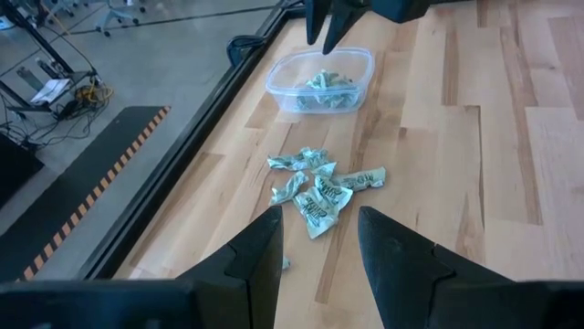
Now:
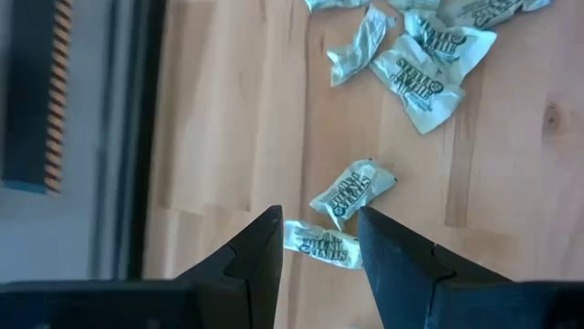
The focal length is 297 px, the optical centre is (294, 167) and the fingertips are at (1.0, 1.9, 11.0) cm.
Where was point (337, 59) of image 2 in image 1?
[275, 192]
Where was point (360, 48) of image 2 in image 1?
[288, 188]
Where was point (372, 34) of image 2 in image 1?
[296, 182]
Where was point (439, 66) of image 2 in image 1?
[328, 204]
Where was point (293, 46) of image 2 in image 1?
[256, 183]
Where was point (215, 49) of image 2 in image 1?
[213, 176]
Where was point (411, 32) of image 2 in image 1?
[316, 185]
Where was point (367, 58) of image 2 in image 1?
[291, 194]
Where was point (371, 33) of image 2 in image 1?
[295, 181]
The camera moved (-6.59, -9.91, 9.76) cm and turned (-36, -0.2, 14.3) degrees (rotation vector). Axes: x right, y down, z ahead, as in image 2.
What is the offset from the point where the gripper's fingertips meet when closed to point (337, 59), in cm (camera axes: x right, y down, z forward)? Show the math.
Same point in image 1: (275, 192)
Lens distortion: small
With the camera's turn undone = (275, 192) rotated by (36, 0.2, -14.3) degrees = (255, -5)
Shift in x = 255 - 337 = -82 px
Pixels from centre = 255 - 294 = -39 px
Depth = (focal length * move right - pixels from centre * move ahead) / shift = (297 * (-6.59) - (-39) * 9.76) / (-82) = (-1957.23 - (-380.64)) / (-82) = -1576.59 / (-82) = 19.2 cm
Right of the camera = (x - centre x) * depth / focal length = (337 - 294) * 19.2 / 297 = 2.8 cm
Down from the camera = (y - centre y) * depth / focal length = (59 - 167) * 19.2 / 297 = -7.0 cm
From the fingertips = (right, down, depth) - fingertips = (2.8, -7.0, 19.2) - (1.0, 1.9, 11.0) = (1.8, -8.9, 8.2) cm
Would closing now pinch that exact spot? no
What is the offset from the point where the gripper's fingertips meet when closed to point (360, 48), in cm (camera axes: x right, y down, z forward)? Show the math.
Same point in image 1: (288, 188)
Lens distortion: small
With the camera's turn undone = (288, 188) rotated by (36, 0.2, -14.3) degrees = (268, -15)
Shift in x = 268 - 360 = -92 px
Pixels from centre = 268 - 294 = -26 px
Depth = (focal length * move right - pixels from centre * move ahead) / shift = (297 * (-6.59) - (-26) * 9.76) / (-92) = (-1957.23 - (-253.76)) / (-92) = -1703.47 / (-92) = 18.5 cm
Right of the camera = (x - centre x) * depth / focal length = (360 - 294) * 18.5 / 297 = 4.1 cm
Down from the camera = (y - centre y) * depth / focal length = (48 - 167) * 18.5 / 297 = -7.4 cm
From the fingertips = (right, down, depth) - fingertips = (4.1, -7.4, 18.5) - (1.0, 1.9, 11.0) = (3.1, -9.3, 7.5) cm
Would closing now pinch that exact spot? no
